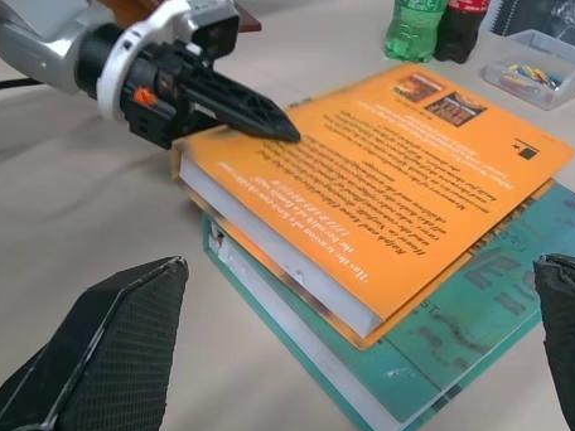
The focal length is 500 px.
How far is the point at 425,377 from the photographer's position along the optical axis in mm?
236

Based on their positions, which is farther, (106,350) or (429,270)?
(429,270)

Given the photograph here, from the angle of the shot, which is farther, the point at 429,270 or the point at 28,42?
the point at 28,42

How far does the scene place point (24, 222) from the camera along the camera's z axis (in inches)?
12.73

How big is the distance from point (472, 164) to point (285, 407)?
18.6cm

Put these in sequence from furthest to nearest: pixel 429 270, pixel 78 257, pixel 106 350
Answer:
1. pixel 78 257
2. pixel 429 270
3. pixel 106 350

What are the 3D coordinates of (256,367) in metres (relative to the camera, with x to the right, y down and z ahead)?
(-0.016, 0.080, 0.258)

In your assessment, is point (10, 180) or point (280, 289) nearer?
point (280, 289)

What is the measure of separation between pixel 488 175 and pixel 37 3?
294 millimetres

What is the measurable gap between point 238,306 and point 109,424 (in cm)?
22.1

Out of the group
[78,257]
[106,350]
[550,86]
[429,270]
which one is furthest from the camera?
[550,86]

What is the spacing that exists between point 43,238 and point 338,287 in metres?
0.197

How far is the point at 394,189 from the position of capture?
0.280 meters

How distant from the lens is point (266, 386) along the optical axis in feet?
0.820

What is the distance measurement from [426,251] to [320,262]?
0.056 m

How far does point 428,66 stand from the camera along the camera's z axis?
1.908ft

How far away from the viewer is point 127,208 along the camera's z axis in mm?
341

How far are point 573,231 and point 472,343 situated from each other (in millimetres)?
132

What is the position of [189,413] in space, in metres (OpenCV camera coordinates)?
(-0.047, 0.095, 0.237)

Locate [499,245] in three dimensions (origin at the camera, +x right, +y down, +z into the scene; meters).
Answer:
(0.134, 0.019, 0.302)

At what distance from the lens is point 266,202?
262 millimetres

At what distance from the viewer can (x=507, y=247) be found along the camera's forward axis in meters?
0.301

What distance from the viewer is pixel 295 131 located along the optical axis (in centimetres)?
30.6
